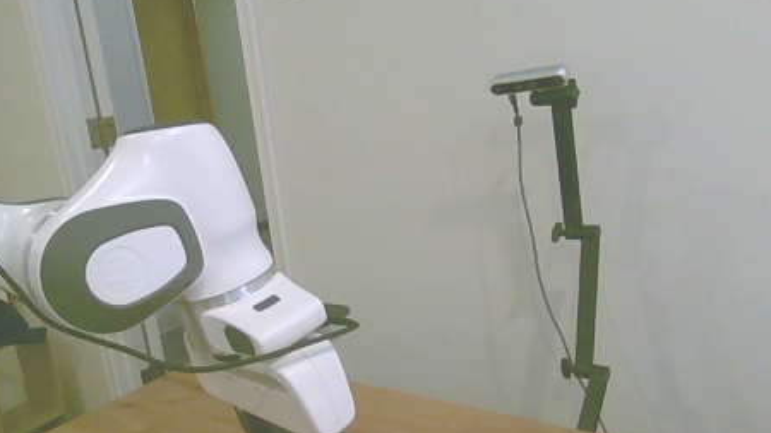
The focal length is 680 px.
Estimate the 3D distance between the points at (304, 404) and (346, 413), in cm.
3.7
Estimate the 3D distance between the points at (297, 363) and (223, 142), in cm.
17.4
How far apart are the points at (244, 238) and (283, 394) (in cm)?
12.3
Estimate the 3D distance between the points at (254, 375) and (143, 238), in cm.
16.0
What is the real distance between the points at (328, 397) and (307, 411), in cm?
1.8
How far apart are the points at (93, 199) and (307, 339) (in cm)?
18.2
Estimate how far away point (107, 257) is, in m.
0.441
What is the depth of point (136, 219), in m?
0.450
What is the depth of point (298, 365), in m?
0.489
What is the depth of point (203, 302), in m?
0.513
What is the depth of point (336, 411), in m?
0.501
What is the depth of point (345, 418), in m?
0.506
